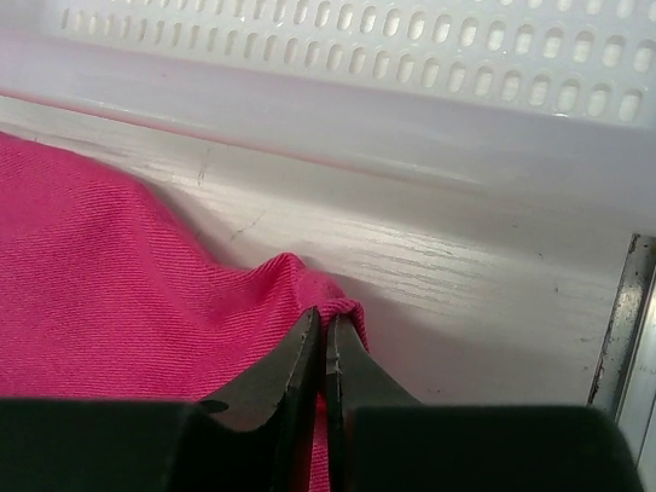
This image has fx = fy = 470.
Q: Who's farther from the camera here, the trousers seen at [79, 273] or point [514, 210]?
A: The trousers seen at [79, 273].
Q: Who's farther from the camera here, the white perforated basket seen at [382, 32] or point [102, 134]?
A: Point [102, 134].
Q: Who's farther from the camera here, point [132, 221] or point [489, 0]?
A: Point [132, 221].
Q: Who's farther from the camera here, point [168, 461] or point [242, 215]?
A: Point [242, 215].
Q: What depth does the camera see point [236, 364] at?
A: Roughly 18.7 centimetres.
